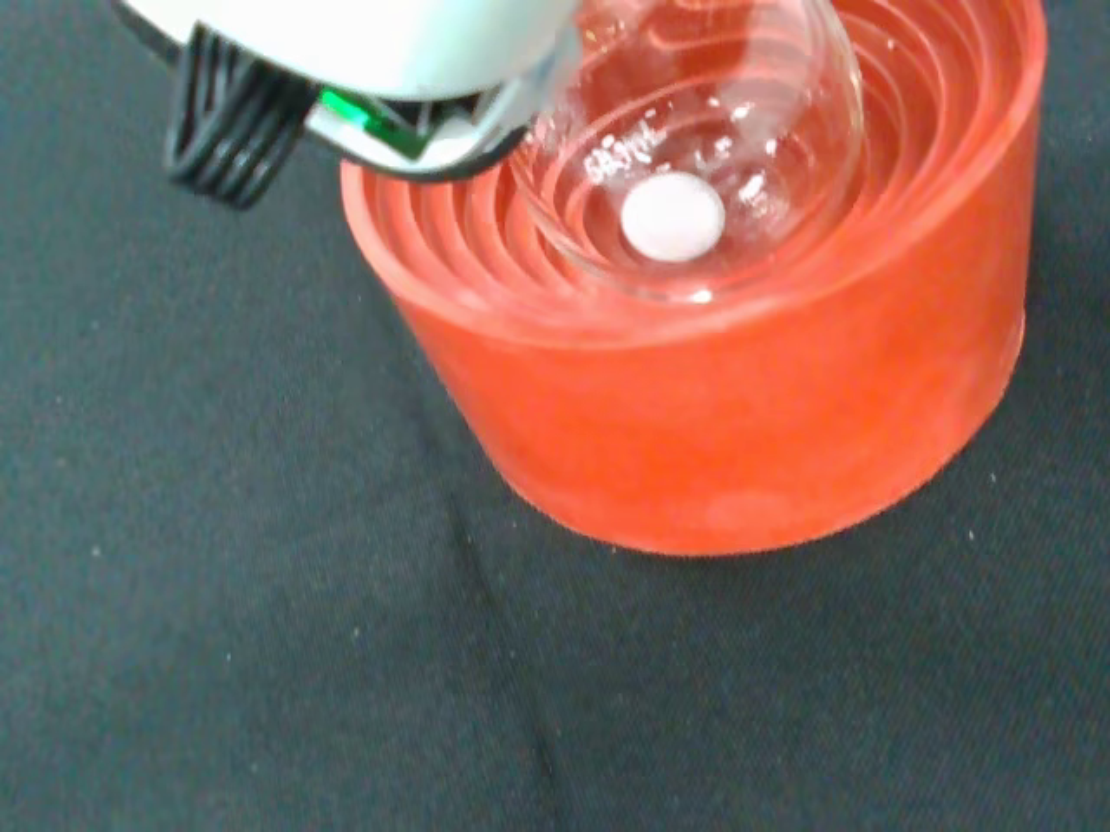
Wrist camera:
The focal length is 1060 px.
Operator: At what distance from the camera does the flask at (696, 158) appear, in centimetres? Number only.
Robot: 14.6
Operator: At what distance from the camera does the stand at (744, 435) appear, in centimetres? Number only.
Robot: 13.2
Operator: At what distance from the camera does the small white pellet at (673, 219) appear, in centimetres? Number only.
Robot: 14.4
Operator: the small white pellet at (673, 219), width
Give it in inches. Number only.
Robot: 0.6
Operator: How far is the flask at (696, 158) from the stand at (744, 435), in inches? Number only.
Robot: 1.6
